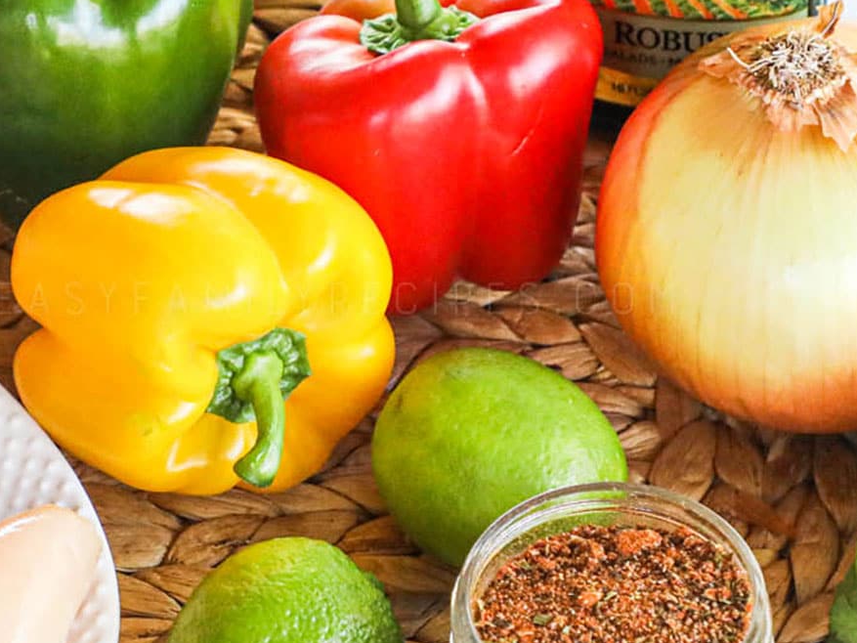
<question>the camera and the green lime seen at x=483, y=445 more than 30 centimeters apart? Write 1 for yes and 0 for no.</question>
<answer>1</answer>
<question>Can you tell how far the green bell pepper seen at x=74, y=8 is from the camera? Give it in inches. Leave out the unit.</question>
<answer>32.6</answer>
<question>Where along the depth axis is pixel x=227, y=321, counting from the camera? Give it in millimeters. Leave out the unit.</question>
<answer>791</answer>
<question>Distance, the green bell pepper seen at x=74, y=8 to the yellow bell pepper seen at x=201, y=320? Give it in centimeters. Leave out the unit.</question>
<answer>9.2</answer>
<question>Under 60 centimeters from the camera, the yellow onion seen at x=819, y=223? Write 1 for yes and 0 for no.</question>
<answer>0</answer>
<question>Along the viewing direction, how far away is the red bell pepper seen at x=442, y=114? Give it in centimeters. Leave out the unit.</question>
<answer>83.2</answer>
